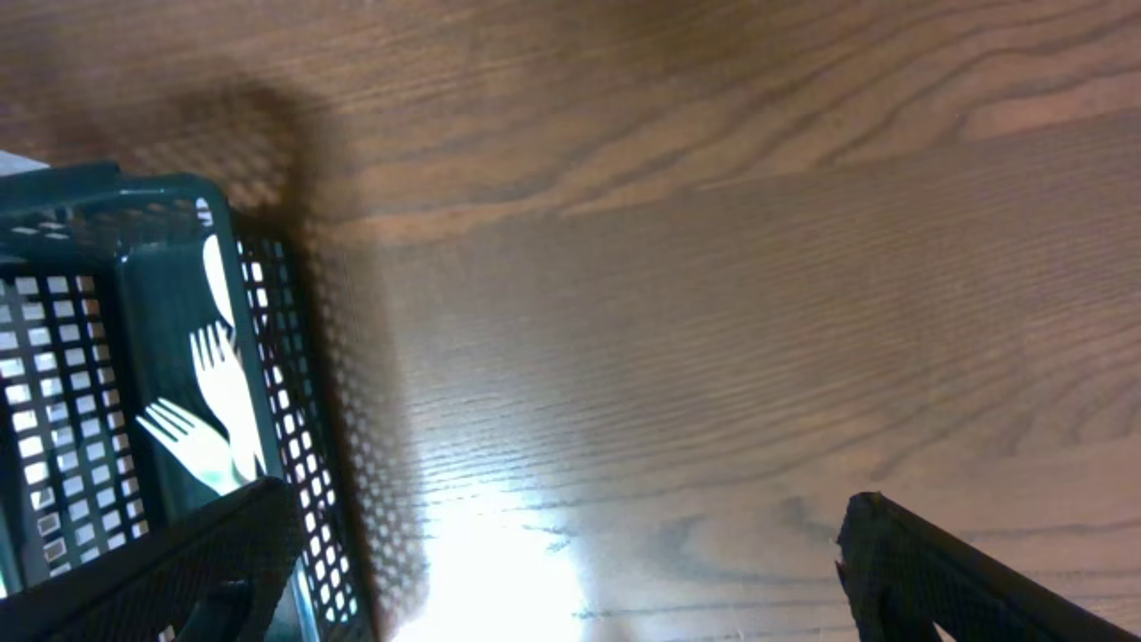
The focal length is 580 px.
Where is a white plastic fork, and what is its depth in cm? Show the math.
Position in the image: (180, 430)
Edge pixels: (181, 461), (212, 429)
Span in pixels = √((212 − 181)² + (461 − 429)²) = 45 px
Physical span ≈ 2.5 cm
Distance = focal length × physical span ÷ span in pixels = 580 × 2.5 ÷ 45 = 32.2 cm
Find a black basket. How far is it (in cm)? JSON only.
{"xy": [104, 296], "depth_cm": 30.8}
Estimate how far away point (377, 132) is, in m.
0.316
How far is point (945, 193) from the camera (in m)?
0.314
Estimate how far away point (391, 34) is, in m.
0.312
